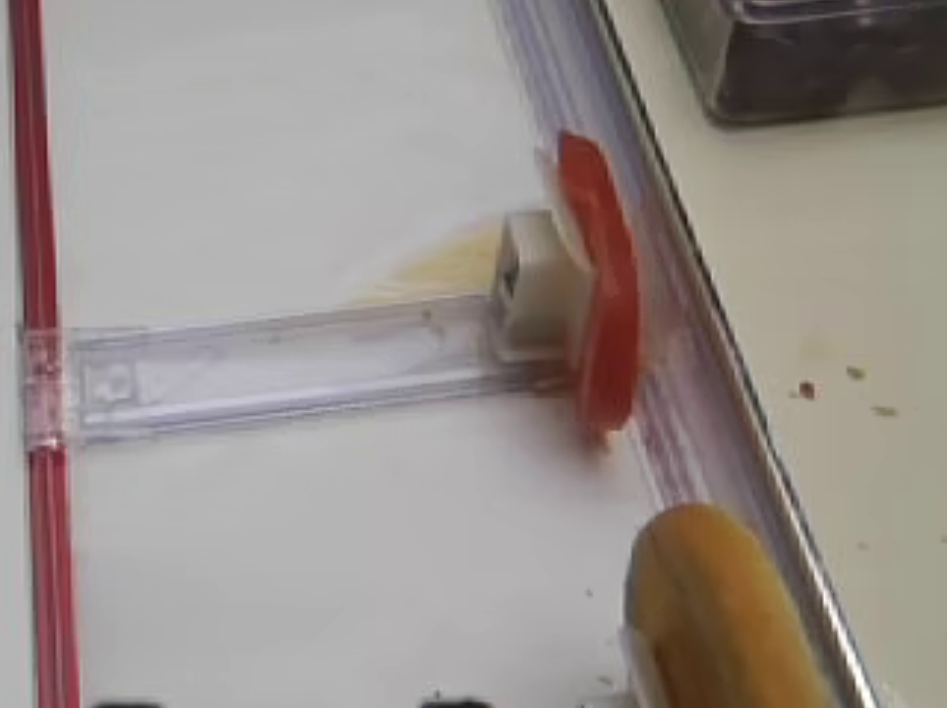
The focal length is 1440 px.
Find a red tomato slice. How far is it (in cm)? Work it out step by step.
Pixel: (612, 340)
Edge pixels: (591, 143), (614, 429)
Apparent size = √((614 − 591)² + (429 − 143)²) = 287 px
Actual size ≈ 7.0 cm
Distance from the camera = focal length × actual size / apparent size = 1440 × 7.0 / 287 = 35.1 cm
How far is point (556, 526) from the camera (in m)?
0.360
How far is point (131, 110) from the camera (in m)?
0.447
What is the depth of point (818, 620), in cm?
32.7
